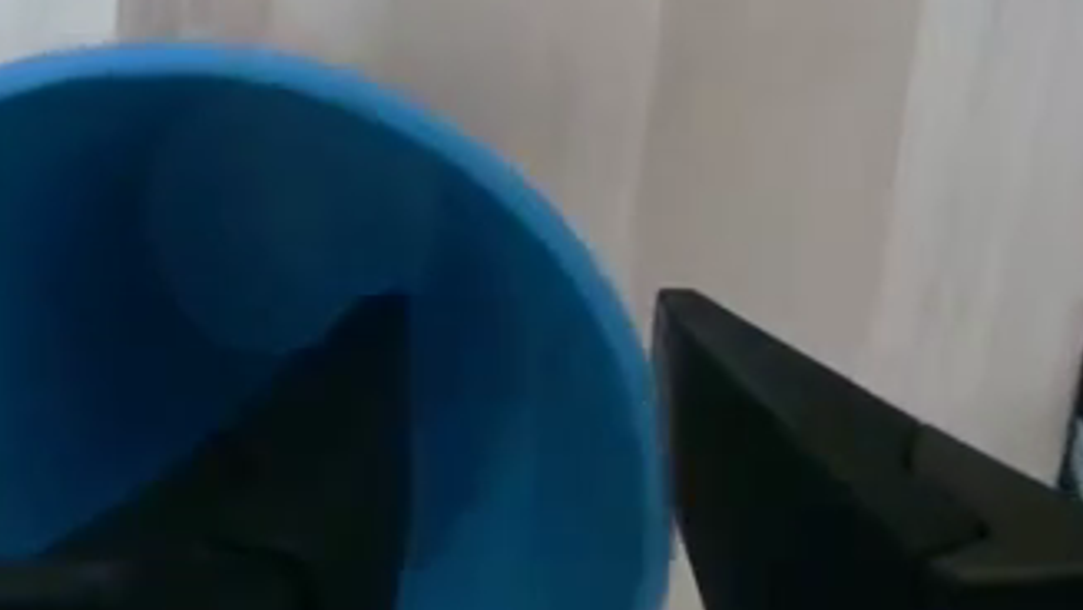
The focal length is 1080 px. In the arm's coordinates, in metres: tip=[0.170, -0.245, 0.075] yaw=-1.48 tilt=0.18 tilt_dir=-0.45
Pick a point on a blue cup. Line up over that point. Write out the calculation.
Blue cup: pixel (167, 366)
Going straight down, the gripper lands at: (538, 347)
Error right in the image: about -0.049 m
Error up in the image: about -0.026 m
Image right, in the arm's axes = (cos(yaw), sin(yaw)) = (cos(-1.48), sin(-1.48)) = (0.091, -0.996)
Image up, in the arm's axes = (-sin(yaw), cos(yaw)) = (0.996, 0.091)
Move = error right * image right + error up * image up = -0.049 * (0.091, -0.996) + (-0.026) * (0.996, 0.091) = (-0.030, 0.046) m
Target = tip + move = (0.170, -0.245) + (-0.030, 0.046) = (0.140, -0.199) m
Distance to move = sqrt((-0.030)^2 + 0.046^2) = 0.055 m
Lined up before moving (within 0.02 m)? 0.055 >= 0.02, so no
